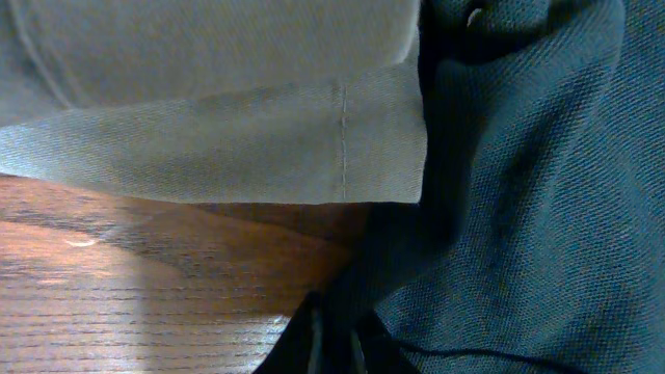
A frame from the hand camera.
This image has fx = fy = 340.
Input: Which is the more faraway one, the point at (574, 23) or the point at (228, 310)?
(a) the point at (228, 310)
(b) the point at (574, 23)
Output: (a)
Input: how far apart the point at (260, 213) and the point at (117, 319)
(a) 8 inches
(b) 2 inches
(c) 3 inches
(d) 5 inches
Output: (b)
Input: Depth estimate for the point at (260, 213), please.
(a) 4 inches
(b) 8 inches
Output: (a)
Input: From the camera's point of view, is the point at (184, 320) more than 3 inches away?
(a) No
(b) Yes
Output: (b)
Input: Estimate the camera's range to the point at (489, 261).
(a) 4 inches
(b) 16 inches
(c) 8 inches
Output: (a)
